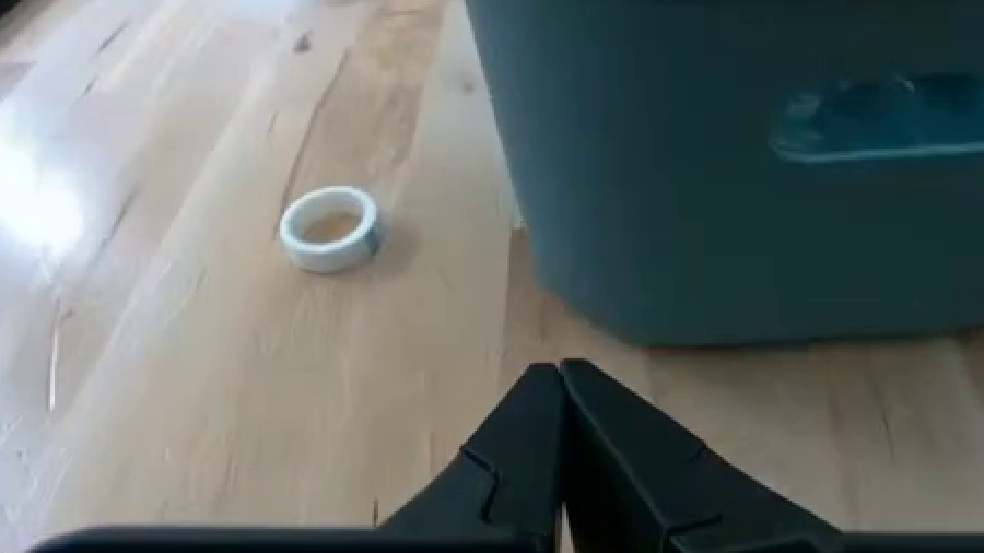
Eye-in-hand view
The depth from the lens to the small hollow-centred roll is 270 mm.
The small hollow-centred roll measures 36 mm across.
